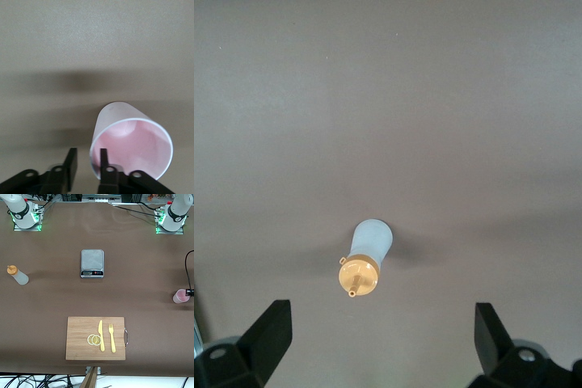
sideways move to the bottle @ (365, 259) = 42 mm to the left.
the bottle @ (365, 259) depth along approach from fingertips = 257 mm.
